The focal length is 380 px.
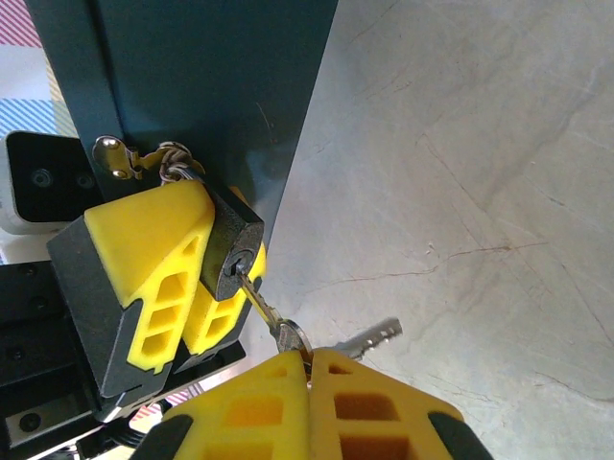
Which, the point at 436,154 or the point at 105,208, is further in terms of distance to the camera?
the point at 436,154

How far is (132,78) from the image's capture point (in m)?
0.11

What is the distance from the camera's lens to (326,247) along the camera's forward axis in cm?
23.8

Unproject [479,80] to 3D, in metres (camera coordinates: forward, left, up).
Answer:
(0.135, -0.064, 0.054)

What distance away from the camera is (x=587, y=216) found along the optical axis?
0.364ft

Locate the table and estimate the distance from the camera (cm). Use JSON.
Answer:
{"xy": [460, 192], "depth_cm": 14.8}

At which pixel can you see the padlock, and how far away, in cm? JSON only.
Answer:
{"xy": [233, 250], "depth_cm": 11.3}

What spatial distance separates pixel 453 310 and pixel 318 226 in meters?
0.11

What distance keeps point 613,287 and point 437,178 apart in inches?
2.76

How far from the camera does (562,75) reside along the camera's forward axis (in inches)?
4.40

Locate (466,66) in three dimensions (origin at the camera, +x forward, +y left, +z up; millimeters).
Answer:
(138, -61, 61)

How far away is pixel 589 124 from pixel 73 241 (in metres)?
0.16

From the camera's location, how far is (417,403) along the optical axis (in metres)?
0.07

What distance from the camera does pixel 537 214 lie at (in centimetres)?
12.3

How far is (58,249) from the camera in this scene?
0.13m

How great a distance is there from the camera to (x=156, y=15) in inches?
3.87

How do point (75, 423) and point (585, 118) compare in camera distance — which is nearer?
point (585, 118)

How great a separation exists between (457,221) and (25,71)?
0.76 meters

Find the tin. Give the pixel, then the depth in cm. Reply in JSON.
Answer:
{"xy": [192, 77], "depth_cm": 11.4}

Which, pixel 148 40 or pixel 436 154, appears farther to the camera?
pixel 436 154
